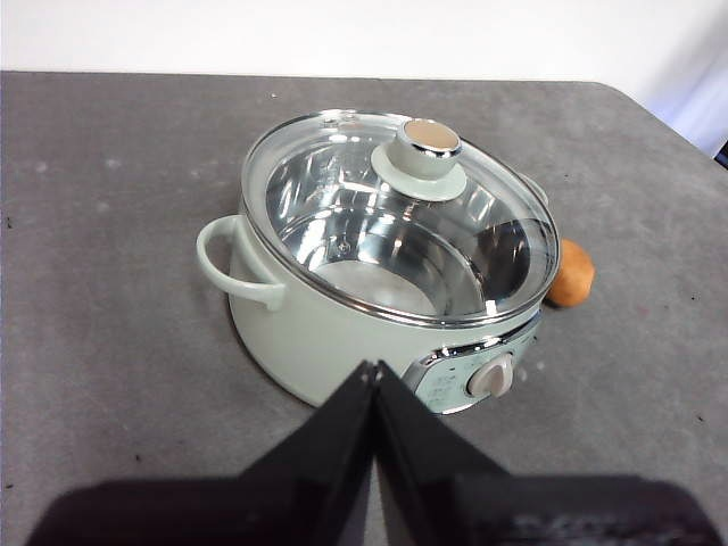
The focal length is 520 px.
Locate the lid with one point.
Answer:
(398, 217)

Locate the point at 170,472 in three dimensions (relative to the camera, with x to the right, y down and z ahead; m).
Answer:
(-0.134, 0.132, 0.345)

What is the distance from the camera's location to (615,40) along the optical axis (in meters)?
1.019

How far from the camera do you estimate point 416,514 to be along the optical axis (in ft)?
0.248

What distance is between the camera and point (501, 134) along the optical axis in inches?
31.72

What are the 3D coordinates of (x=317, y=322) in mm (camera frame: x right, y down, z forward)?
(-34, 30, 317)

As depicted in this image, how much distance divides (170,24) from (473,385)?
0.609 m

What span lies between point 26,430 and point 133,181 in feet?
0.922

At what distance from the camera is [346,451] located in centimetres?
8.8

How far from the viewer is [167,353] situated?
407mm

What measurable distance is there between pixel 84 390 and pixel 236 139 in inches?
14.34

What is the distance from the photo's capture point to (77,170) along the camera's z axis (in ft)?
1.740

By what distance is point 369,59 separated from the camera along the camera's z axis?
2.713 feet

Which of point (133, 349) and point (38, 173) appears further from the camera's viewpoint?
point (38, 173)

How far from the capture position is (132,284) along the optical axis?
0.445 meters

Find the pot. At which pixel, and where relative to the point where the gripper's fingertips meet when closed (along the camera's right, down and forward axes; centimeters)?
(342,330), offset (-1.8, 0.8, 18.0)

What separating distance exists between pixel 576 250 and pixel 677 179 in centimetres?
42.4

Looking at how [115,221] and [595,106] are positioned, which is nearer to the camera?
[115,221]

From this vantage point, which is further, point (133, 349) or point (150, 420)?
point (133, 349)
